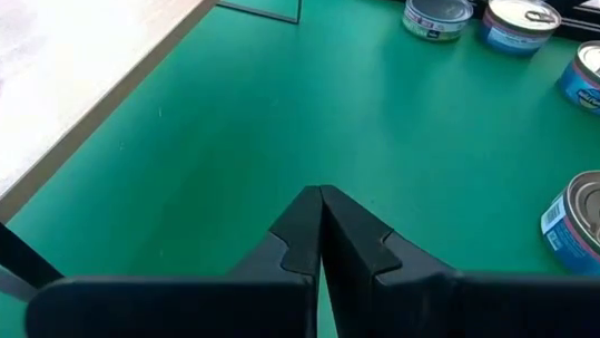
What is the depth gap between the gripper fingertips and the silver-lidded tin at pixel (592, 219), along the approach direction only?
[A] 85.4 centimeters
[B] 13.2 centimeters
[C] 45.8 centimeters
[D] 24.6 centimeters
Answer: [B]
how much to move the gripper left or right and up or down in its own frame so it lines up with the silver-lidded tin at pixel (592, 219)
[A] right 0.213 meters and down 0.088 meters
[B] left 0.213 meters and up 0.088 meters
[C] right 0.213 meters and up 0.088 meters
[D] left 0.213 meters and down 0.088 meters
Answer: [A]
